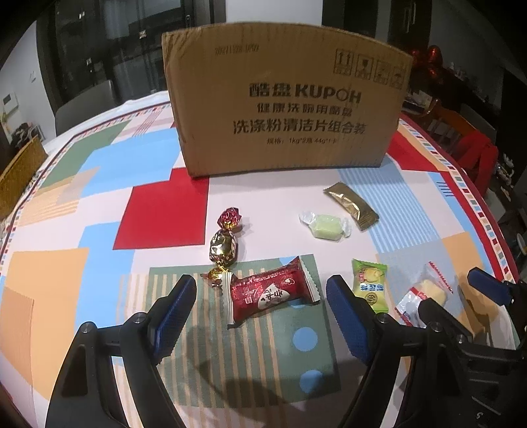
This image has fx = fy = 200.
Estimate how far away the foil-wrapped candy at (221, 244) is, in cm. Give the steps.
True size ≈ 2.0 cm
Opposite edges: (210, 242), (237, 249)
Apparent size = √((237 − 210)² + (249 − 242)²) = 28 px
Distance = focal length × true size / apparent size = 200 × 2.0 / 28 = 14.3 cm
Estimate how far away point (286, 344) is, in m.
0.114
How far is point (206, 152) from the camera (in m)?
0.179
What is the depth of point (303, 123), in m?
0.166
